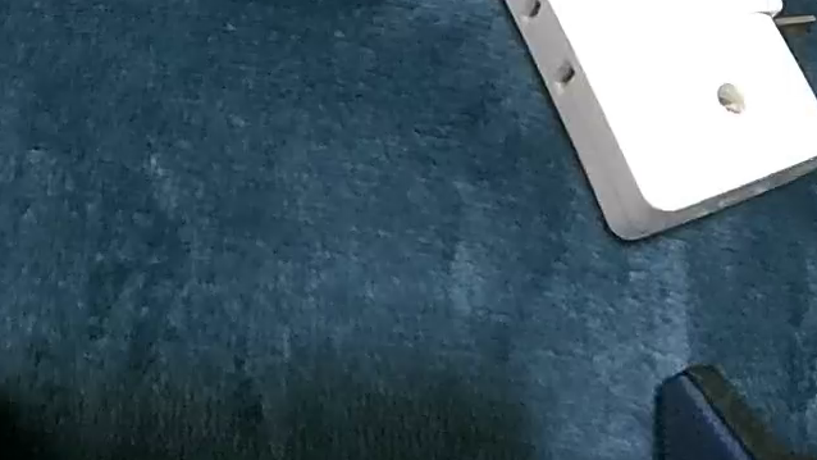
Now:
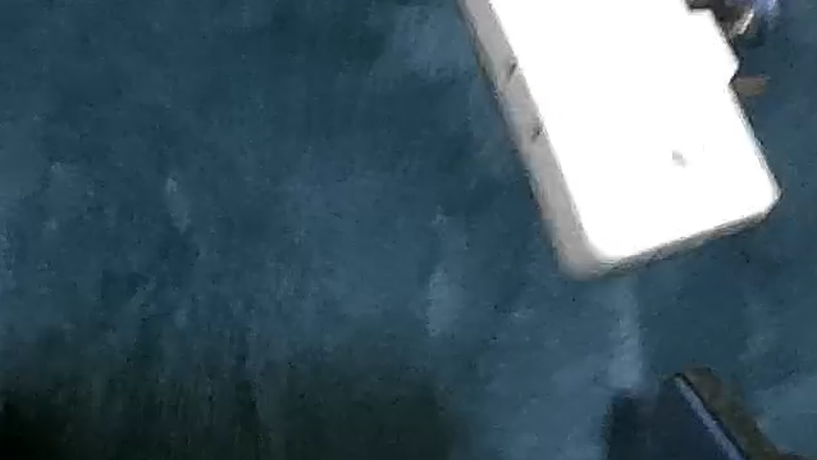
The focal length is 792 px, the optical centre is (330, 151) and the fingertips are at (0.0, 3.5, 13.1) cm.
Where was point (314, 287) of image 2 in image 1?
[315, 280]
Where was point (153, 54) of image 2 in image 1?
[136, 29]
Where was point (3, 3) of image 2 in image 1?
out of view
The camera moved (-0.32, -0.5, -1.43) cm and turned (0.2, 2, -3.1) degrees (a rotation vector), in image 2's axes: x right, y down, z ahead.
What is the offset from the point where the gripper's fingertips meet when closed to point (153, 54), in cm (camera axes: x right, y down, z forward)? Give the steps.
Same point in image 1: (136, 29)
Lens distortion: small
Corrected for the turn = (136, 29) rotated by (-0.2, -2, 3.1) degrees = (113, 20)
Parallax in x = 113 − 153 = -40 px
Pixels from centre = 113 − 330 = -217 px
Depth = (focal length × move right − pixels from centre × move ahead) / parallax = (792 × (-0.32) − (-217) × (-1.43)) / (-40) = (-253.44 − 310.31) / (-40) = -563.75 / (-40) = 14.1 cm
Right of the camera = (x − centre x) × depth / focal length = (153 − 330) × 14.1 / 792 = -3.2 cm
Down from the camera = (y − centre y) × depth / focal length = (54 − 151) × 14.1 / 792 = -1.7 cm
Offset = (right, down, depth) − fingertips = (-3.2, -1.7, 14.1) − (0.0, 3.5, 13.1) = (-3.2, -5.2, 1.0) cm
Would the fingertips close on that exact spot? no
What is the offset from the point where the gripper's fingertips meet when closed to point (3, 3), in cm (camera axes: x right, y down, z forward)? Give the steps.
Same point in image 1: out of view, so can't triangulate
Estimated depth ≈ 14.1 cm
Right of the camera ≈ -6.3 cm
Down from the camera ≈ -2.8 cm
Offset = (right, down, depth) − fingertips = (-6.3, -2.8, 14.1) − (0.0, 3.5, 13.1) = (-6.3, -6.3, 1.0) cm
Would the fingertips close on that exact spot? no
